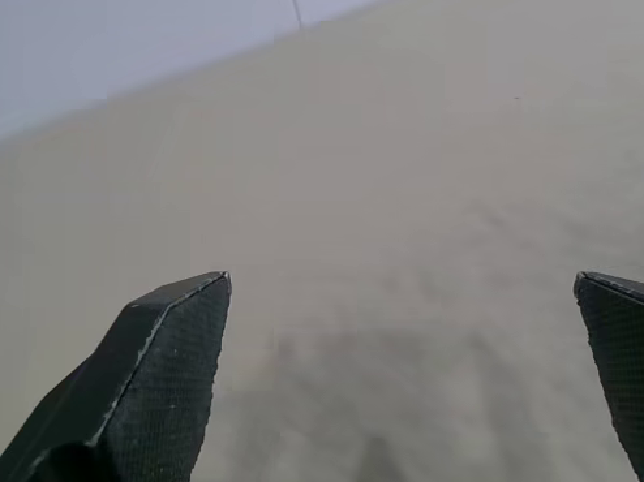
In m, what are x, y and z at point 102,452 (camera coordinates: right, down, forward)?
(-0.025, 0.024, 0.059)

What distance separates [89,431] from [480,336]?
0.534 feet

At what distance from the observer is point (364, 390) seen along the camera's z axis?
0.191m

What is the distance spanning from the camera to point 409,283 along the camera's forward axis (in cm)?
22.9

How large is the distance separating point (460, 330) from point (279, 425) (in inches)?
3.07

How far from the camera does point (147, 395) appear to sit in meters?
0.069

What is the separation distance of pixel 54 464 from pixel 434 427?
0.452 ft

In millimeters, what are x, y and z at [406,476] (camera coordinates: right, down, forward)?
(27, 75, 161)

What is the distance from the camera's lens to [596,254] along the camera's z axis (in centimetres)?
21.3

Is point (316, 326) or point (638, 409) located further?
point (316, 326)

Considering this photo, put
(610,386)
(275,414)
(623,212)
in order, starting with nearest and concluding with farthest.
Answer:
(610,386) → (275,414) → (623,212)

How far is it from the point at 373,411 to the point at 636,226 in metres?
0.143

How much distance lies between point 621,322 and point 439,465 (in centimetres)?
9.7

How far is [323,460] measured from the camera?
0.173m

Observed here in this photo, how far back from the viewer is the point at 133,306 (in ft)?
0.257

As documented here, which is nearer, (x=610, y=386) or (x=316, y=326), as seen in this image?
(x=610, y=386)

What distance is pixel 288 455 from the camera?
178 mm

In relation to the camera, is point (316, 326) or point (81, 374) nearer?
point (81, 374)

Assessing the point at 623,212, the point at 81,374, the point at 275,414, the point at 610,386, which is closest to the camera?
the point at 81,374

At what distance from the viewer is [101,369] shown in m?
0.067

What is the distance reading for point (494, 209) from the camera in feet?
0.836

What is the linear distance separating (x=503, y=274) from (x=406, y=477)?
3.86 inches

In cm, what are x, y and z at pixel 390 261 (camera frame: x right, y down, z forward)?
(3.3, 1.0, 24.4)
